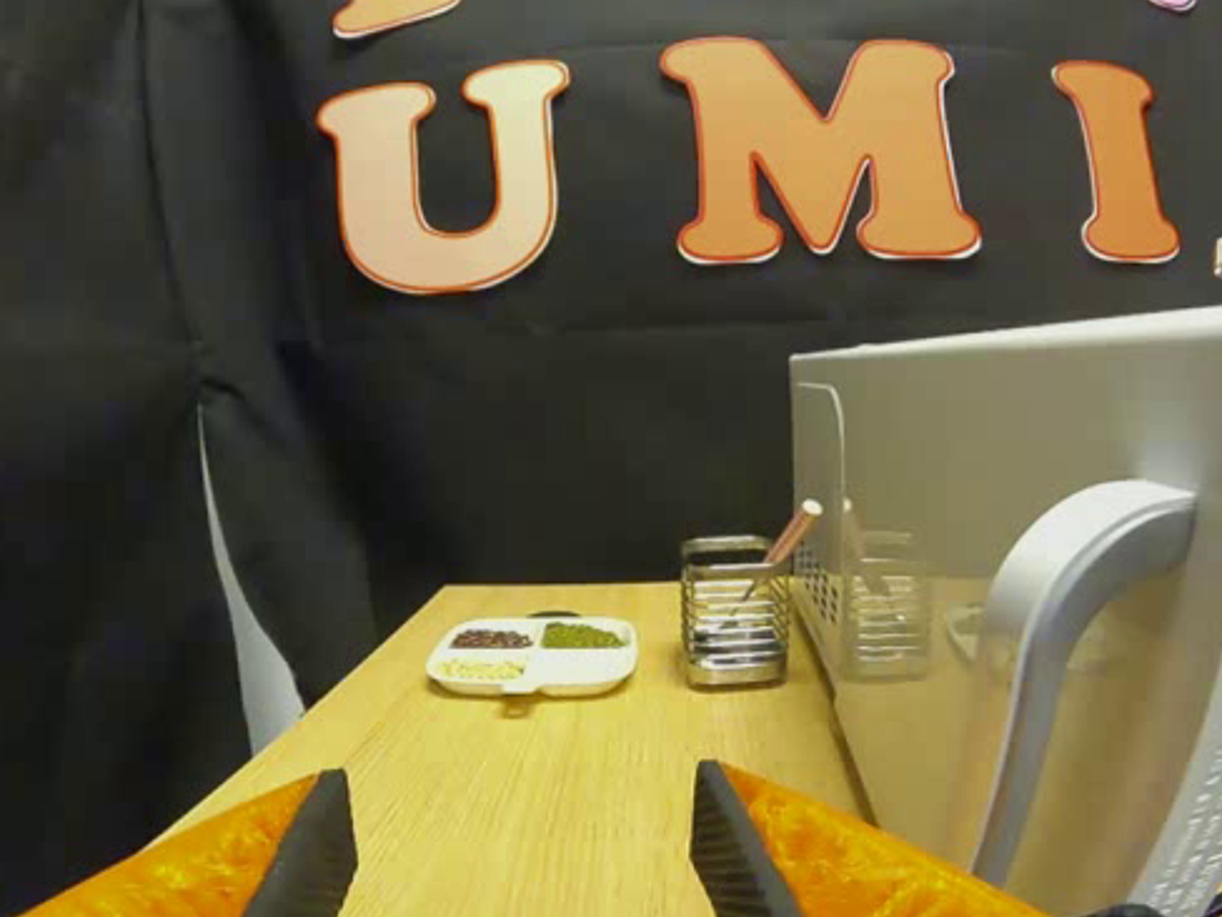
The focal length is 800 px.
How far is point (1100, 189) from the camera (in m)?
0.720
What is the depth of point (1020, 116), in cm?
75.0
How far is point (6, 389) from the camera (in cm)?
69.0
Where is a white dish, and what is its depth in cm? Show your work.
Position in the image: (557, 667)
Opposite edges: (429, 656), (634, 656)
Span in the image = 634 - 429 = 205 px
Actual span ≈ 16.4 cm
Distance = focal length × actual span / span in the image = 800 × 16.4 / 205 = 64.0 cm
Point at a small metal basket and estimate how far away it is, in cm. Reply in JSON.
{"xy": [734, 580], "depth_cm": 57.0}
